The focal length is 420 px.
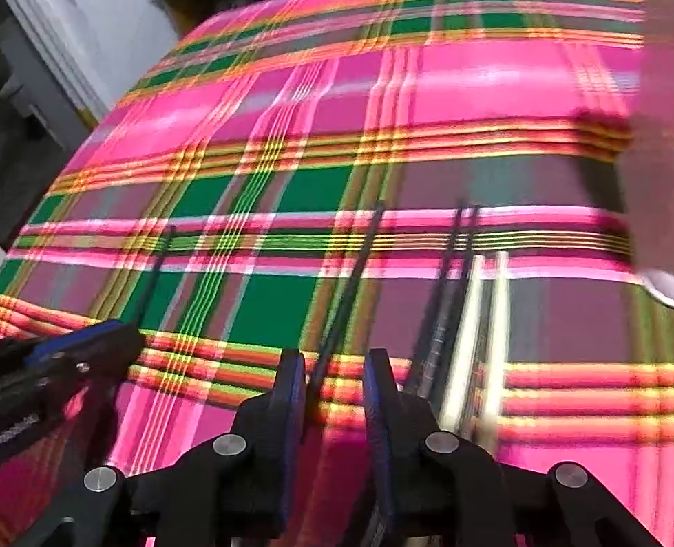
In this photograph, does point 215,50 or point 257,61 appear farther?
point 215,50

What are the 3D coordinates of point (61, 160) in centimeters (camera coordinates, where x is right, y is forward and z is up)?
(-158.2, 200.0, 63.6)

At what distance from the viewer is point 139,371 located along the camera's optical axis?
7.60 inches

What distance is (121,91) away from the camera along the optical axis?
1103 millimetres

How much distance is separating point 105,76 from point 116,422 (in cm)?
123.5

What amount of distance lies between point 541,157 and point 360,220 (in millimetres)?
101

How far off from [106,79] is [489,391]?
1.331m

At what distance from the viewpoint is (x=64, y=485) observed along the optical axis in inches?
6.48

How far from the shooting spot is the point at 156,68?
0.453 meters

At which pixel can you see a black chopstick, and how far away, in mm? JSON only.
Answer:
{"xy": [346, 297], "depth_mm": 185}

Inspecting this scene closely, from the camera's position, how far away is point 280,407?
3.77 inches

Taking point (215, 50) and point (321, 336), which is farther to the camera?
point (215, 50)

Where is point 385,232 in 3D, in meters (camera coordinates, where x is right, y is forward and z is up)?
(0.023, 0.199, 0.019)

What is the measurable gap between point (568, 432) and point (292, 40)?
393 mm

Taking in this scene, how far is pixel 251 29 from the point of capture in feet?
1.416

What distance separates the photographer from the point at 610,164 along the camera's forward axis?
0.181 meters

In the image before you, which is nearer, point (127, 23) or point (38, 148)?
point (127, 23)

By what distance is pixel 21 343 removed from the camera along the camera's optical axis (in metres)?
0.171
